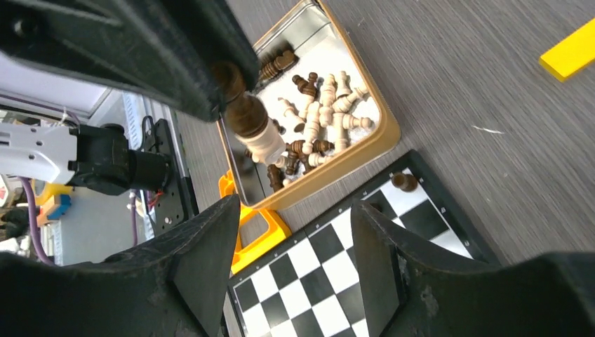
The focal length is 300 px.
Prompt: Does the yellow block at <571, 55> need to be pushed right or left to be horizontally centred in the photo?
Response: left

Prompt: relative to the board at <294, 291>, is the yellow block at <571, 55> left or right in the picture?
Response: right

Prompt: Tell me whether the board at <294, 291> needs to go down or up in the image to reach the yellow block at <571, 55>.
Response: up

